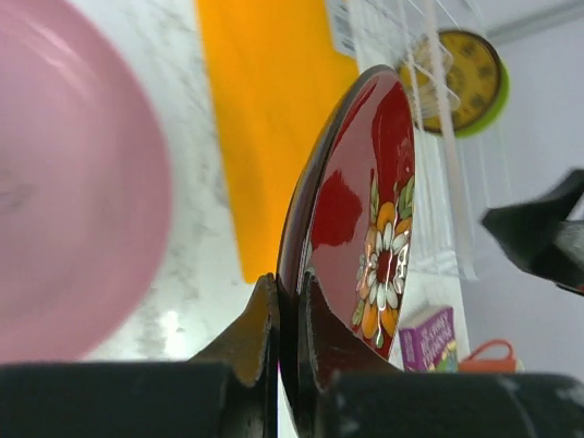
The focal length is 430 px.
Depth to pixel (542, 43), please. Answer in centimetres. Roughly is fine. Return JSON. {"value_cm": 76}
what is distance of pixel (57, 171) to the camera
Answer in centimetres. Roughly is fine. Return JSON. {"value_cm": 23}
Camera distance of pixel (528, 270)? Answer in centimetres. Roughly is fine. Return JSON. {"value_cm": 34}
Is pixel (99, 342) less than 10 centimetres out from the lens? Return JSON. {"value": false}
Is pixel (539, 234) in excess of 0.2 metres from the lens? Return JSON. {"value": true}
